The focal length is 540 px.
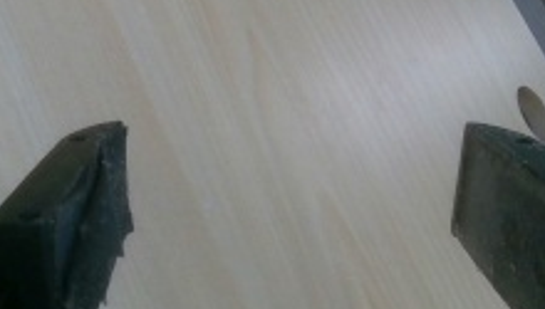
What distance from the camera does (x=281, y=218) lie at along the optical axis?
0.781 ft

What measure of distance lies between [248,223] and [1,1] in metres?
0.13

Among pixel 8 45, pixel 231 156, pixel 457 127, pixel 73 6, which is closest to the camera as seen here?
pixel 8 45

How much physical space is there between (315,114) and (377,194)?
0.174 ft

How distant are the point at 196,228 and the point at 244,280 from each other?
1.11 inches

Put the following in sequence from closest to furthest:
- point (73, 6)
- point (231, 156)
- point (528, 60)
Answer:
point (73, 6) → point (231, 156) → point (528, 60)

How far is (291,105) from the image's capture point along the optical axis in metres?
0.27

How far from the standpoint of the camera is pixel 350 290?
0.25 meters

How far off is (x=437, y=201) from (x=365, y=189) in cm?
5.9

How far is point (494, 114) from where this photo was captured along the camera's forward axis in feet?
1.31

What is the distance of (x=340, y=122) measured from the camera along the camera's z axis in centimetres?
28.7

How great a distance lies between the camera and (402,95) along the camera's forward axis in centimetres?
33.2

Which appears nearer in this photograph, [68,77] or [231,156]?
[68,77]

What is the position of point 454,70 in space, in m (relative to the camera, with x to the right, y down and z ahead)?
(0.128, -0.060, 0.385)

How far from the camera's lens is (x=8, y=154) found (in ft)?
0.57

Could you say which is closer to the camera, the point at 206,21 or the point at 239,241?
the point at 239,241

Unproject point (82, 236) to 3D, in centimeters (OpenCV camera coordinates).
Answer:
(-2.7, 1.2, 7.6)

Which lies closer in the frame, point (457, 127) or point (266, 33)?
point (266, 33)

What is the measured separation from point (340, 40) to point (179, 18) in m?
0.11

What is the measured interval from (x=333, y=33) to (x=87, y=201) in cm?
25.0

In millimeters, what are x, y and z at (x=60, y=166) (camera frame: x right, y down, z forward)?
(-32, 2, 79)

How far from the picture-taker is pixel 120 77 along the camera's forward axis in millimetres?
210

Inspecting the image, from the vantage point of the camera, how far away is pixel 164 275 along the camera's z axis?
195 mm
